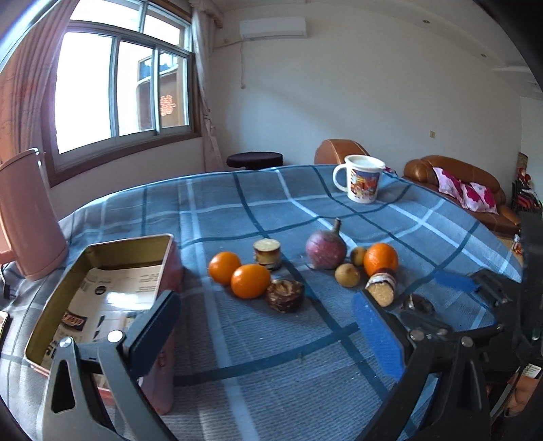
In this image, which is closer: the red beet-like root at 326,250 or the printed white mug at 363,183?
The red beet-like root is the nearer one.
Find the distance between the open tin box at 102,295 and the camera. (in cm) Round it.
Somewhere near 19 cm.
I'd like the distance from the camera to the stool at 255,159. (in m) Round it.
The camera is 1.98 m from the stool at 255,159.
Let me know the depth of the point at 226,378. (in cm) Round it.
The camera is 13 cm from the point at 226,378.
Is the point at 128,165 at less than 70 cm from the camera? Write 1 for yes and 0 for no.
0
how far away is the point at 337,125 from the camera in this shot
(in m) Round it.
I'd say 2.11 m.
